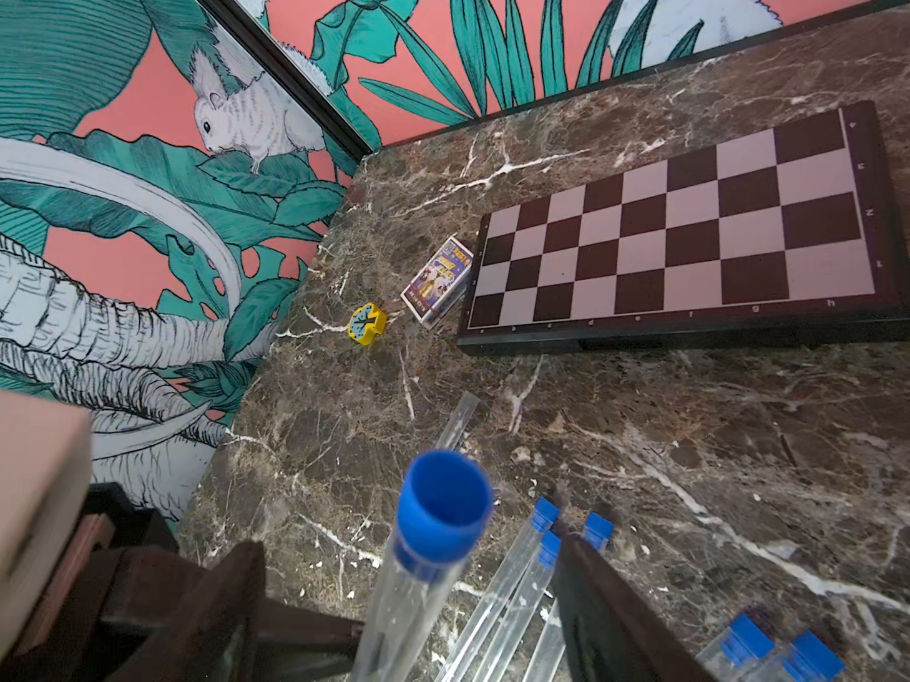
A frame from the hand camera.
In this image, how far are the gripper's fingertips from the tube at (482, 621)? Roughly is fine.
26 cm.
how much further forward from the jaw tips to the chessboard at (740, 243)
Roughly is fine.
20 cm.
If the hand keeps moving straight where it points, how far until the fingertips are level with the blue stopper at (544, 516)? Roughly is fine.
14 cm.
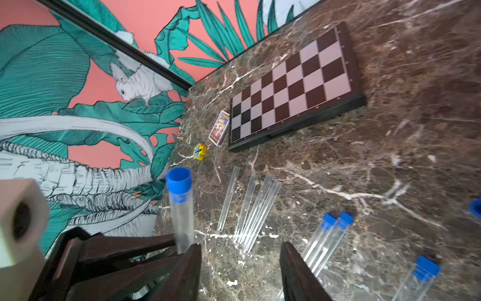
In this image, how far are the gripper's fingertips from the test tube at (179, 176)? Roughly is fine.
5 cm.
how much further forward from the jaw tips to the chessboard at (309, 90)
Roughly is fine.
25 cm.
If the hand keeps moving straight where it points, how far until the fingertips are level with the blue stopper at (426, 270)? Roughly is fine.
4 cm.
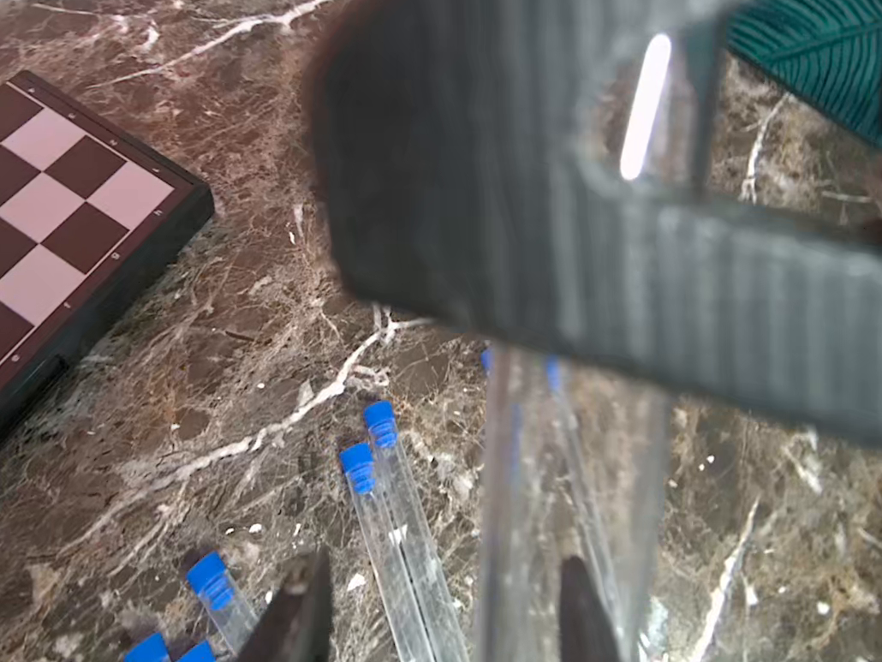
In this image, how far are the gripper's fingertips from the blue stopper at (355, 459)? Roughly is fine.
21 cm.
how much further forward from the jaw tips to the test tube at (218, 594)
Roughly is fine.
10 cm.
